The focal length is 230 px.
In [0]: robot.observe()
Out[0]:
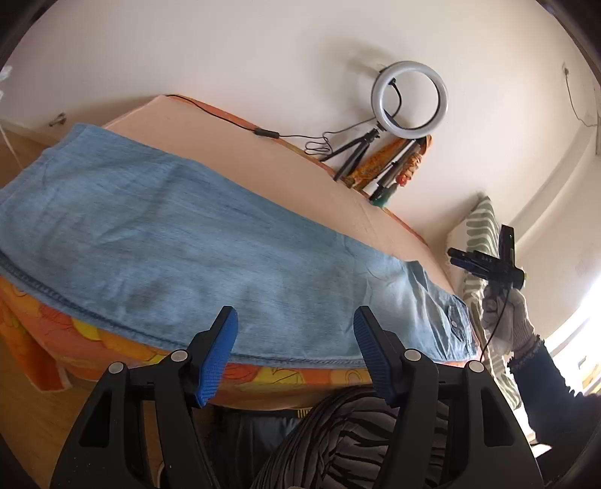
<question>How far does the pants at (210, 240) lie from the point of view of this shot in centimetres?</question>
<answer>20.9</answer>
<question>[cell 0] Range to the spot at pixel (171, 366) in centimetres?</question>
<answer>6.5</answer>
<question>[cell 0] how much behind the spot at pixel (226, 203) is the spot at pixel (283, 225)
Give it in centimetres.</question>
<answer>4.0</answer>
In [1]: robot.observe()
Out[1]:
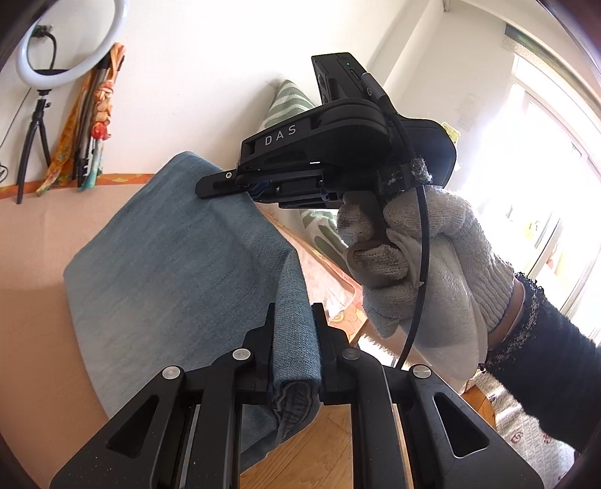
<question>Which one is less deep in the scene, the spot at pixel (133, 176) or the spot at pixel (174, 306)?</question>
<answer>spot at pixel (174, 306)</answer>
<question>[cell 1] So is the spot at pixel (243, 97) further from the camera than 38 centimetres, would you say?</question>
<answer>Yes</answer>
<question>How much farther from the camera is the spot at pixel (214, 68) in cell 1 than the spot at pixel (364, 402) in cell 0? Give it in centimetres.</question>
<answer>19.9</answer>
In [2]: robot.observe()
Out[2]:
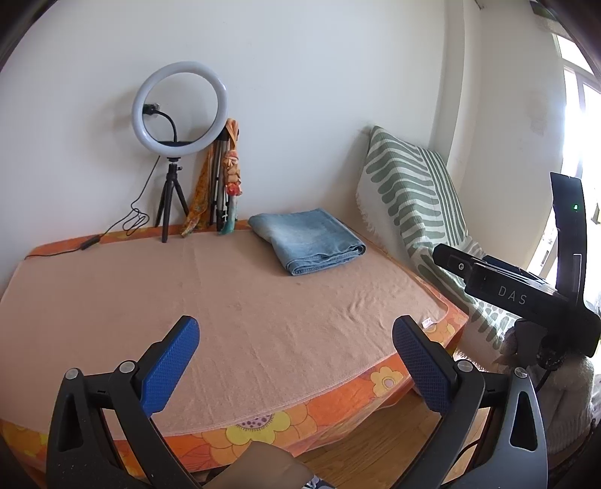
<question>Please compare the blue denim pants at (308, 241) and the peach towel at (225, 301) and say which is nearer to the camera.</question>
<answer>peach towel</answer>
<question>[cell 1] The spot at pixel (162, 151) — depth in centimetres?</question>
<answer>47.3</answer>
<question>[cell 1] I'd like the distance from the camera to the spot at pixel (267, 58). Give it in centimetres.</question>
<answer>46.4</answer>
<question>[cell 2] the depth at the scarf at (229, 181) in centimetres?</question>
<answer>47.8</answer>
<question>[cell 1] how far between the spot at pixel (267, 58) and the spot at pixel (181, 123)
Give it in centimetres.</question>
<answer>28.7</answer>
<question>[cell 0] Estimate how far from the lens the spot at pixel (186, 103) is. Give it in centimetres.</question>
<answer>40.9</answer>
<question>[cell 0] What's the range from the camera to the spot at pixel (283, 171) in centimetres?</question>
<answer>43.5</answer>
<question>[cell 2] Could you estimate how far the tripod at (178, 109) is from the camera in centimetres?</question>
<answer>37.9</answer>
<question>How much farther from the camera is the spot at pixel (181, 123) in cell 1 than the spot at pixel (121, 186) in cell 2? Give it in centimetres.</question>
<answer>6.1</answer>
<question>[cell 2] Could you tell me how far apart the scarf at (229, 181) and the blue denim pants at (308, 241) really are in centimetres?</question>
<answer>24.1</answer>
